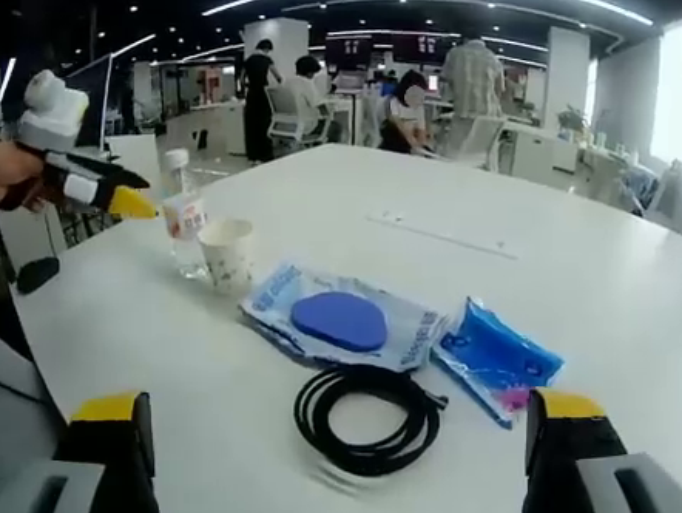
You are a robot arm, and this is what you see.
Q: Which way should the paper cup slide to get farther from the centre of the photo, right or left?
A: left
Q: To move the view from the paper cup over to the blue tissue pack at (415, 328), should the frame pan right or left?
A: right
